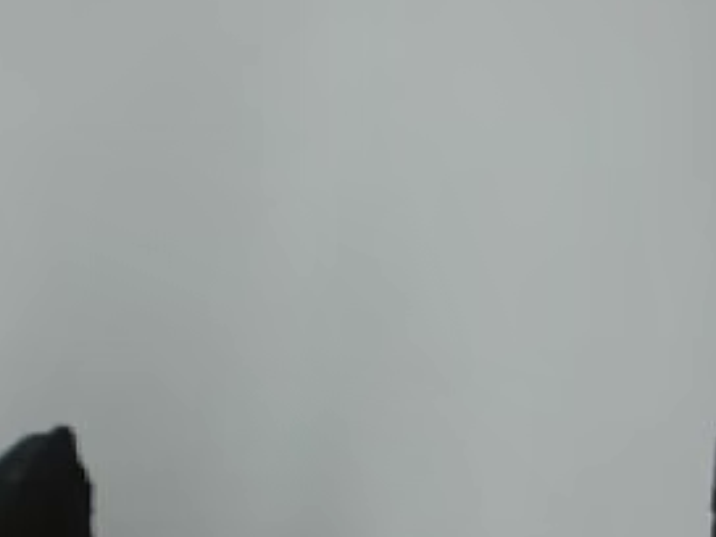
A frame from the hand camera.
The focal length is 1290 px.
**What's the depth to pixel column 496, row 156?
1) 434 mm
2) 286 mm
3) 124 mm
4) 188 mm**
1

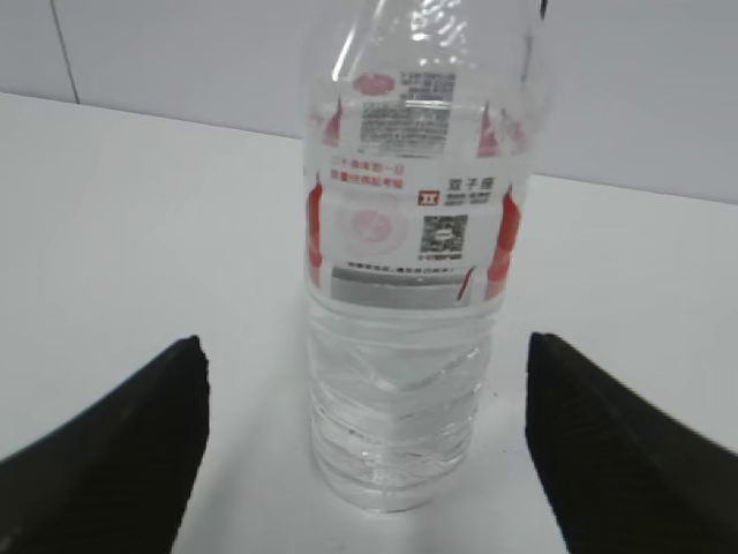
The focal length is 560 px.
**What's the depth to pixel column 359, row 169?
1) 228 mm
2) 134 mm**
2

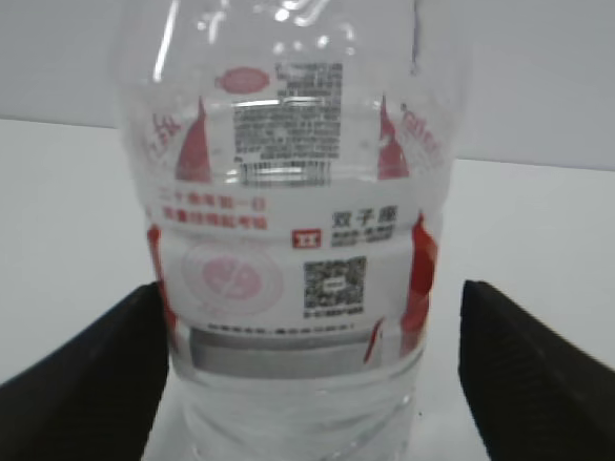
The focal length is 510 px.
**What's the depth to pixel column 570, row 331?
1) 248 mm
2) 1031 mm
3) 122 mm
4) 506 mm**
1

